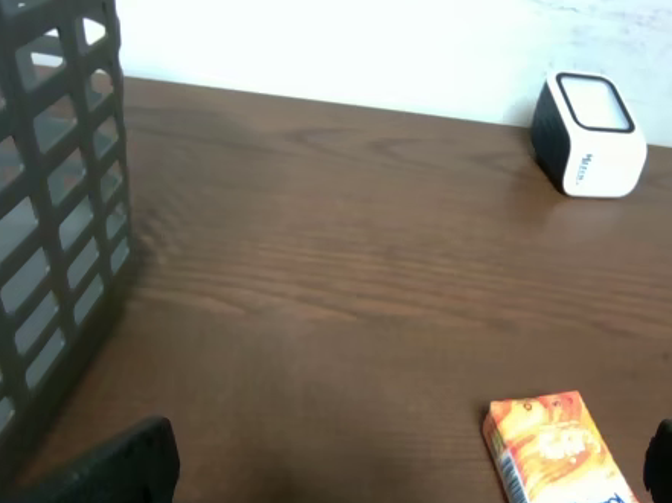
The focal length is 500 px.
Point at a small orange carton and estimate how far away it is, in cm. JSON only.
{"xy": [573, 500], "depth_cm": 22.7}
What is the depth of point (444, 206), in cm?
44.9
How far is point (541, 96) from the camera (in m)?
0.527
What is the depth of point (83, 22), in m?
0.189
